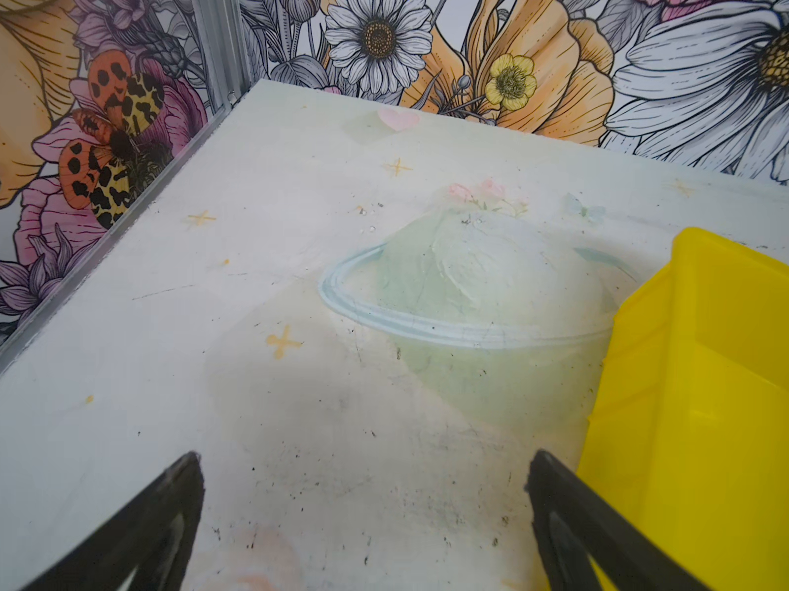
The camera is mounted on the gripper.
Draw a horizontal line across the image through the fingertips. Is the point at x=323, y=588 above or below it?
The point at x=323, y=588 appears below the fingertips in the image.
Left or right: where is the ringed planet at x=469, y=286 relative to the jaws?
For the ringed planet at x=469, y=286, it's right.
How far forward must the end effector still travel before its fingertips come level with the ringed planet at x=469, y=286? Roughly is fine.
18 centimetres in the pointing direction.
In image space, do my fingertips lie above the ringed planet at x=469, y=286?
No.
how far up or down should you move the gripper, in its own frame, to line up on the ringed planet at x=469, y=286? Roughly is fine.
Move the gripper 3 centimetres down.
